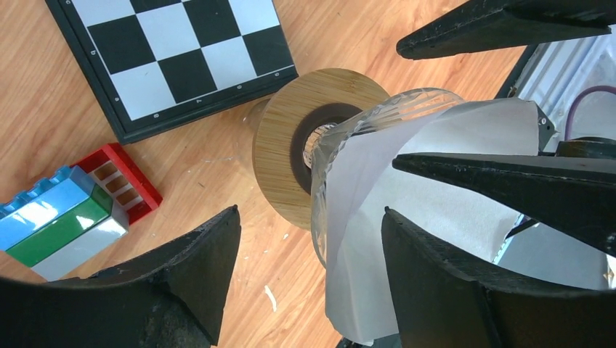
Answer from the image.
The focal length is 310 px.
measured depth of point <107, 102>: 24 cm
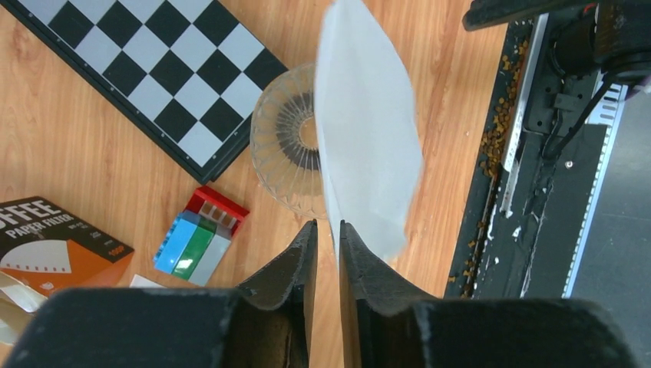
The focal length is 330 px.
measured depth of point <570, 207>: 42 cm
